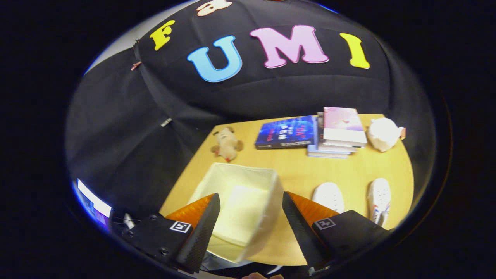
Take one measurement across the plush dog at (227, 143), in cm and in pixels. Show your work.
Actual size ≈ 14.3 cm
Opposite edges: (214, 153), (236, 137)
Apparent size = √((236 − 214)² + (153 − 137)²) = 27 px
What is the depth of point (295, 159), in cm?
48.1
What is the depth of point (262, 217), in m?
0.197
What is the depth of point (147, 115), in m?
0.727
